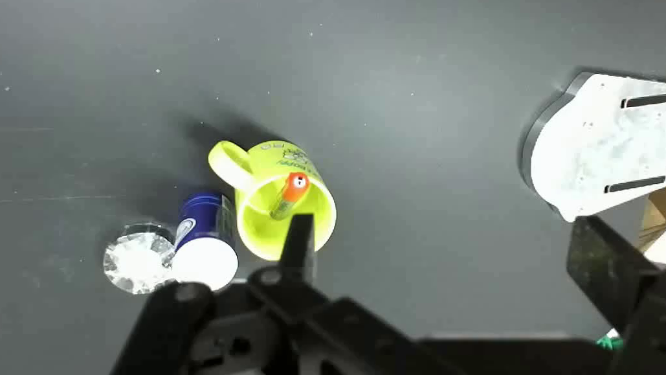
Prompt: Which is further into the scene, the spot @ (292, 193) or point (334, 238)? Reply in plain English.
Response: It's point (334, 238).

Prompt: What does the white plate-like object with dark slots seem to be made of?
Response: It seems to be made of metal or hard plastic.

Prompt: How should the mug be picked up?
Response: Grip it gently by its handle or rim, taking care not to let the item inside fall out.

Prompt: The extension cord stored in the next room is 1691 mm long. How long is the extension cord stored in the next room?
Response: The extension cord is 1691 mm long.

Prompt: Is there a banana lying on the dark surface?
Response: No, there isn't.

